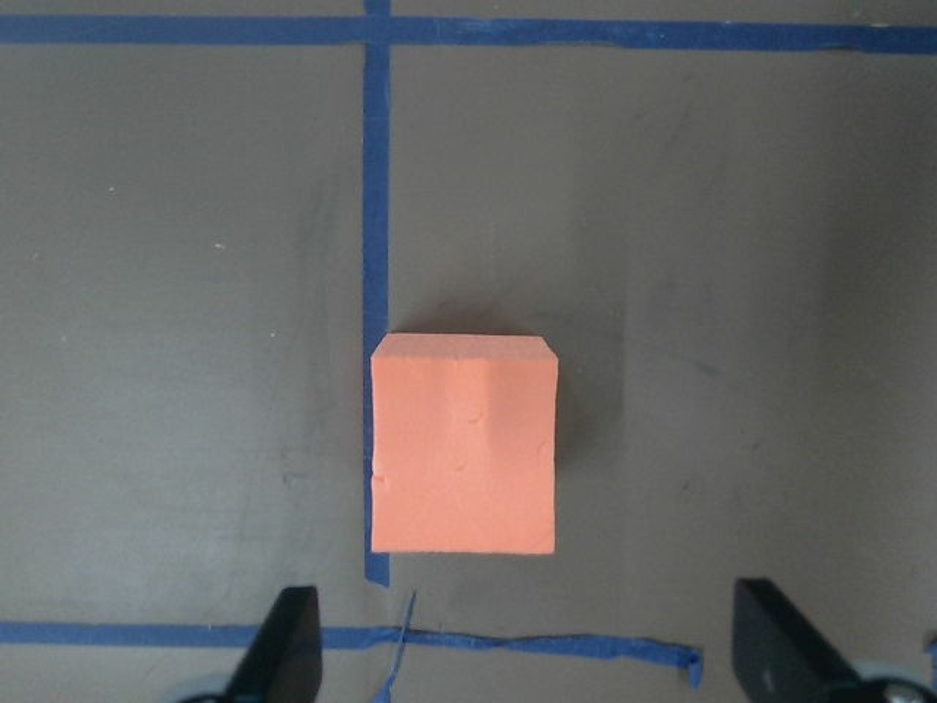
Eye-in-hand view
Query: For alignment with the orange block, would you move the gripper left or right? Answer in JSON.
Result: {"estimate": "left"}
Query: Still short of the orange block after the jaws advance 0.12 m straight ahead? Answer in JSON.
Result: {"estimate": false}
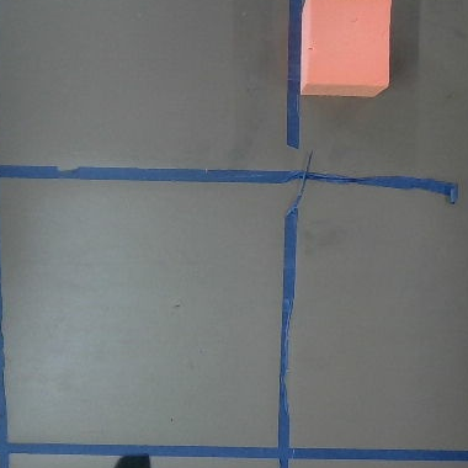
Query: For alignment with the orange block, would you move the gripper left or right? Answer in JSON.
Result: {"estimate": "right"}
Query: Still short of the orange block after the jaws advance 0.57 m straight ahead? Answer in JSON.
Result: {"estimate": false}
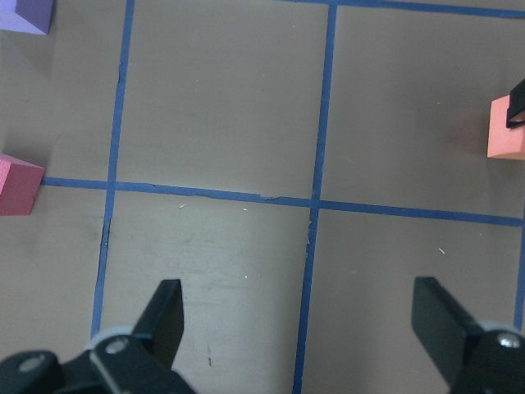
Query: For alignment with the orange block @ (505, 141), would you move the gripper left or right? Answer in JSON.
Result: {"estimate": "right"}
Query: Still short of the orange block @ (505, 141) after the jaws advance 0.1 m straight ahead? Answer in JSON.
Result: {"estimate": true}
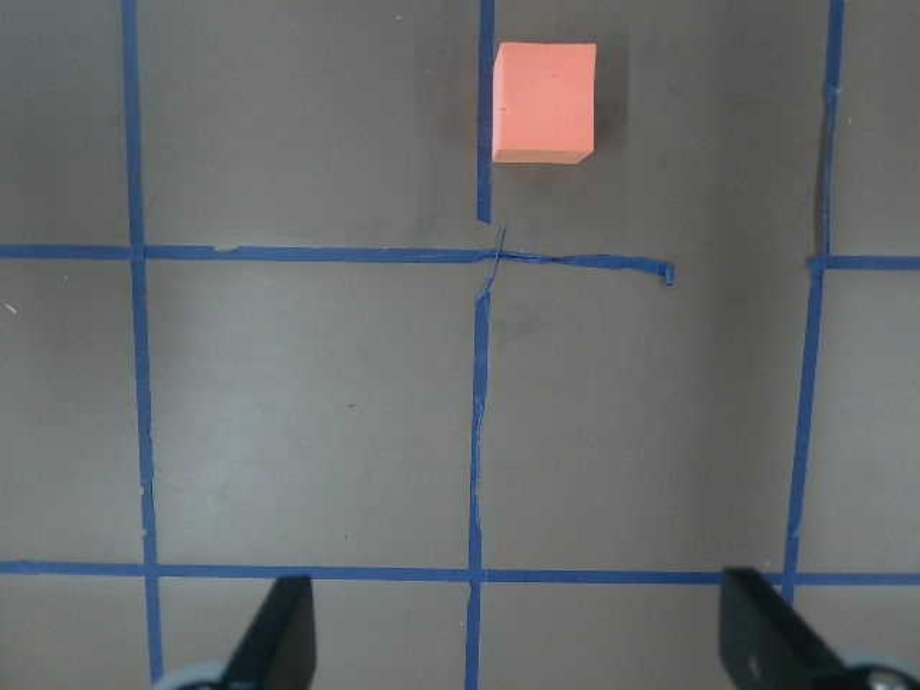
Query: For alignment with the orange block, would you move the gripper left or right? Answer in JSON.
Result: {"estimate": "right"}
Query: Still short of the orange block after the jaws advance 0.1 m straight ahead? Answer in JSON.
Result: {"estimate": true}
